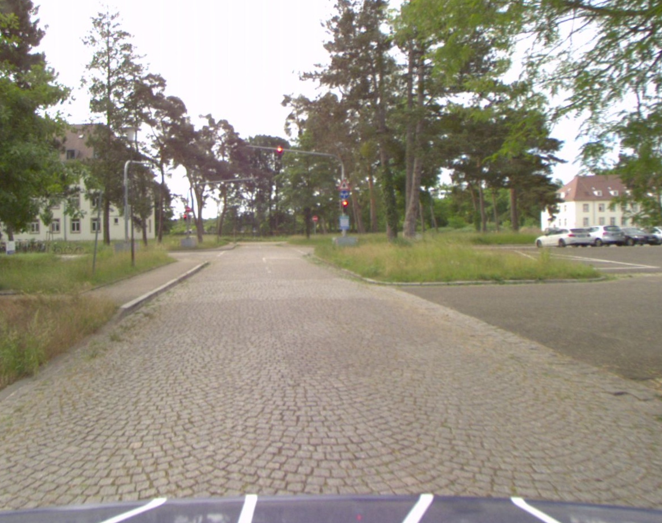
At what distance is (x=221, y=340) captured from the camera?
309 inches

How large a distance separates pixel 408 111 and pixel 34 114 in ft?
79.9

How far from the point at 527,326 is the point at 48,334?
7771 millimetres

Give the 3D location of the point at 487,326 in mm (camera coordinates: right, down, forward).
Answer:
(2621, 1117, 9764)

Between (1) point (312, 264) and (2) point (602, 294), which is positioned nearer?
(2) point (602, 294)

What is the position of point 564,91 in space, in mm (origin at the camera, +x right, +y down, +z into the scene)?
(2757, -2097, 6781)

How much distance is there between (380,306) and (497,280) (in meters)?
5.28

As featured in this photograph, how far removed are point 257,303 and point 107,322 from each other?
12.3 feet

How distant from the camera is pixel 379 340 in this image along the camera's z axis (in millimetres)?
8169

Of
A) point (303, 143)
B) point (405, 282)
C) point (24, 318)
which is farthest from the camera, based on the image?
point (303, 143)

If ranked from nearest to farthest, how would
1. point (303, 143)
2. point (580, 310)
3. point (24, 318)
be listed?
point (24, 318) < point (580, 310) < point (303, 143)

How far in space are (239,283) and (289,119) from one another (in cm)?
6508

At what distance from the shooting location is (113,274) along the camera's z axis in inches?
641

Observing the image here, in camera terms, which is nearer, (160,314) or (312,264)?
(160,314)

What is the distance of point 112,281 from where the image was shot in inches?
592

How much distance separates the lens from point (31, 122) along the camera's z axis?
744cm

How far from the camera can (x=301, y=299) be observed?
1257 cm

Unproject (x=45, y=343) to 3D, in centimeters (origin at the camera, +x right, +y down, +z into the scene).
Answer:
(-339, 97, 571)

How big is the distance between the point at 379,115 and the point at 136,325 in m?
29.3

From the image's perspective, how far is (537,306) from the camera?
11.8m

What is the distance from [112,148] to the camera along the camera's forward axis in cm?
4466

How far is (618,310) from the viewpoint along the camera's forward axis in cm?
1113

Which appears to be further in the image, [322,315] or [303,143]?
[303,143]
